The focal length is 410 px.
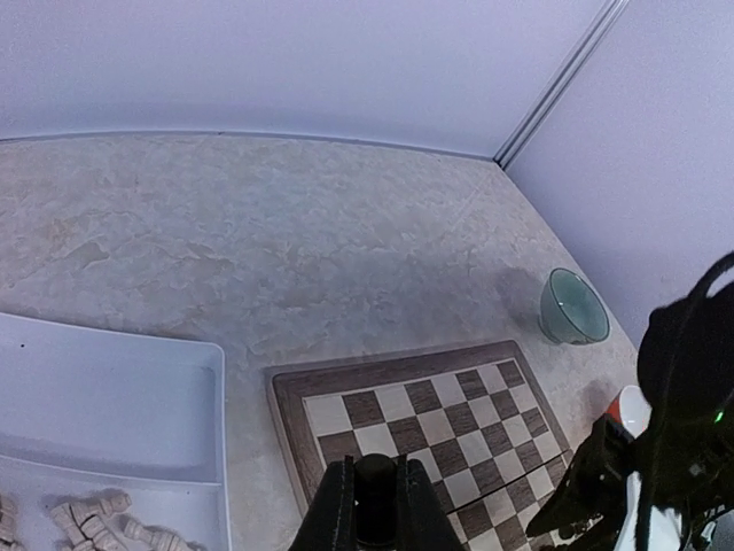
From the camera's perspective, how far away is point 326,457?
0.901ft

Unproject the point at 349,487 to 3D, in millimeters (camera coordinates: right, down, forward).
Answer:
(-4, 45, 79)

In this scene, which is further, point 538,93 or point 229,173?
point 538,93

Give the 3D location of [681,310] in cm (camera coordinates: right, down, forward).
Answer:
(12.9, 1.4, 13.2)

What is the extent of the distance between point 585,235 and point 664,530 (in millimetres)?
727

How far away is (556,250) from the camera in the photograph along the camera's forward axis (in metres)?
0.704

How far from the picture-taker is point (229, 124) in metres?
0.532

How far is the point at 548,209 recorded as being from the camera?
2.752 ft

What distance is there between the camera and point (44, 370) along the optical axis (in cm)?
23.4

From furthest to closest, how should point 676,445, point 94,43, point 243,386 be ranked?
point 94,43 → point 243,386 → point 676,445

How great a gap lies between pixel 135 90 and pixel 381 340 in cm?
42.6

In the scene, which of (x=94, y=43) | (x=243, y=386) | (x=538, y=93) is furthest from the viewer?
(x=538, y=93)

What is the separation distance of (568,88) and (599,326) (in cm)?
55.0

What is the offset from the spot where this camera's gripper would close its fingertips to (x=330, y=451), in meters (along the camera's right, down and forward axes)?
(-0.029, 0.078, 0.185)

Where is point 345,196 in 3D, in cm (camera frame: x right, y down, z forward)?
(-2.9, -10.4, 52.6)

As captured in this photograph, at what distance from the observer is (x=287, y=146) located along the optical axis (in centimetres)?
54.5

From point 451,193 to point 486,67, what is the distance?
25.3cm

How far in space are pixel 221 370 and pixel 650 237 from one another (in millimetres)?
766

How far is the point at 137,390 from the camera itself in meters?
0.264

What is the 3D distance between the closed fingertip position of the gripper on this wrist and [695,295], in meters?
0.144

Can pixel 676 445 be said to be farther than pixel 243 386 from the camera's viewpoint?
No

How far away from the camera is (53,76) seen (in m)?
0.334

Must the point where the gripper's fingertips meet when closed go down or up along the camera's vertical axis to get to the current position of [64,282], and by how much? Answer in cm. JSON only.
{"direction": "up", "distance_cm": 4.5}

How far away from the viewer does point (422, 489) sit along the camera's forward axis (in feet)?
0.250

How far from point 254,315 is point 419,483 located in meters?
0.299

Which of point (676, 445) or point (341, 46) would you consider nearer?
point (676, 445)

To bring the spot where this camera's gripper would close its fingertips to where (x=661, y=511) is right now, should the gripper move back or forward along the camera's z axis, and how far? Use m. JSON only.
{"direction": "forward", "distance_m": 0.068}
